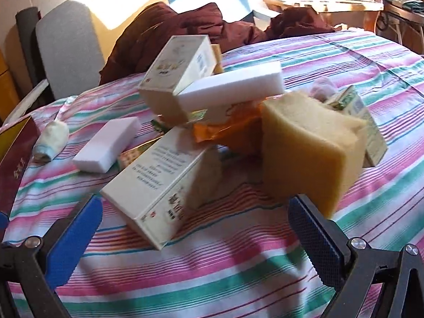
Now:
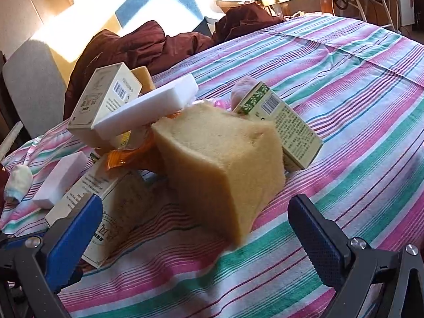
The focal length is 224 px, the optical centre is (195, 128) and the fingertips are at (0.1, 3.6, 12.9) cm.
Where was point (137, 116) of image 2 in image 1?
[237, 89]
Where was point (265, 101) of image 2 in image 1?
[355, 102]
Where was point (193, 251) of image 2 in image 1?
[279, 229]
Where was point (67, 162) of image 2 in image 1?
[119, 125]
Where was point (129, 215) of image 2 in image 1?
[200, 192]
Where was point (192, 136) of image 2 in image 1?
[304, 120]
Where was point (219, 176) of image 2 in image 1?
[337, 158]
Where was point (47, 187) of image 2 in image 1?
[93, 149]
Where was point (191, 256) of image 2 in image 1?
[277, 233]
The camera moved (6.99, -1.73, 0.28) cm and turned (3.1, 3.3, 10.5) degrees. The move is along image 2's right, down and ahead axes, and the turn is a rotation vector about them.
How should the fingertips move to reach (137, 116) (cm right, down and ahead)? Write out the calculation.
Match in image 1: (237, 89)
Lens distortion: small
Without the rotation = (237, 89) rotated by (-3.1, -3.3, -10.5) degrees = (217, 96)
Disparity in x = 217 - 137 = 80 px
Pixels from centre = 217 - 195 = 22 px
Depth = (focal length * move right - pixels from centre * move ahead) / disparity = (224 * 6.99 - 22 * 0.28) / 80 = (1565.76 - 6.16) / 80 = 1559.6 / 80 = 19.5 cm
Right of the camera = (x - centre x) * depth / focal length = (137 - 195) * 19.5 / 224 = -5.0 cm
Down from the camera = (y - centre y) * depth / focal length = (116 - 128) * 19.5 / 224 = -1.0 cm
Offset = (right, down, depth) - fingertips = (-5.0, -1.0, 19.5) - (0.1, 3.6, 12.9) = (-5.1, -4.6, 6.6) cm
If I closed now, would that point be between the fingertips? no
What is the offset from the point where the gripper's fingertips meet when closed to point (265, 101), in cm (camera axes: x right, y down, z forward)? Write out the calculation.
Match in image 1: (355, 102)
Lens distortion: too large to triangulate
Depth: about 15.9 cm
Right of the camera: about 5.2 cm
Down from the camera: about -2.0 cm
Offset = (right, down, depth) - fingertips = (5.2, -2.0, 15.9) - (0.1, 3.6, 12.9) = (5.1, -5.6, 3.0) cm
If I closed now, would that point be between the fingertips? no
